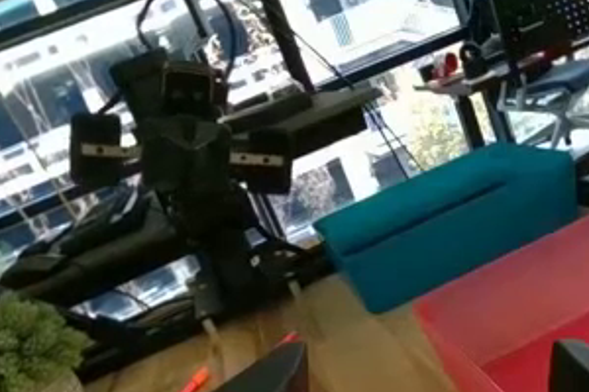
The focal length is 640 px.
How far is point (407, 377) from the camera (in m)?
0.488
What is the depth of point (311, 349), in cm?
59.0
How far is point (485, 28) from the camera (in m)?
2.511
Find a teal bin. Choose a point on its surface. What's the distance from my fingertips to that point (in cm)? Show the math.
Where the fingertips would meet: at (440, 369), depth ≈ 10.9 cm
Teal bin: at (485, 204), depth ≈ 62.5 cm
Ahead = object depth - fingertip depth = 62.5 - 10.9 = 51.6 cm
Right of the fingertips ≈ 9.4 cm
Down from the fingertips ≈ -7.3 cm
Straight-line distance = √(ahead² + right² + down²) = √(51.6² + 9.4² + (-7.3)²) = 53.0 cm
